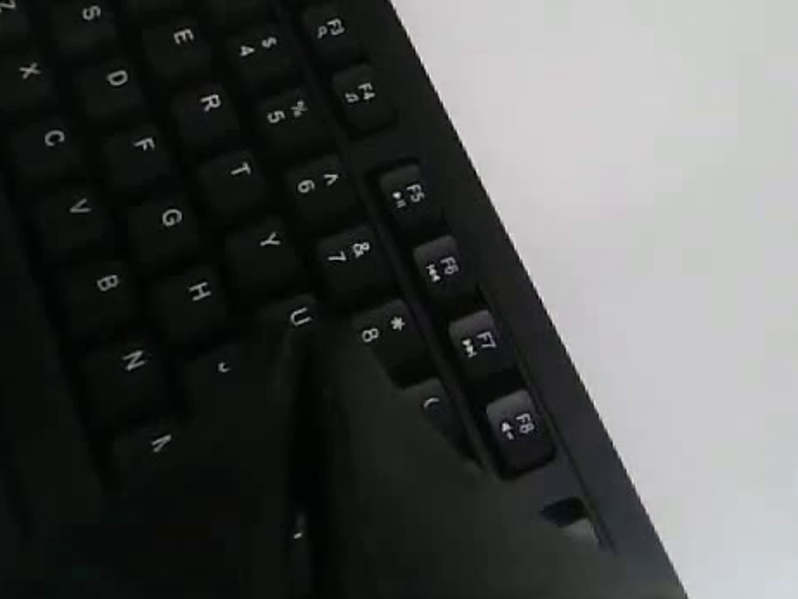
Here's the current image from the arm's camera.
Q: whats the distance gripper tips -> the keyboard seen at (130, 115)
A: 11.0 cm
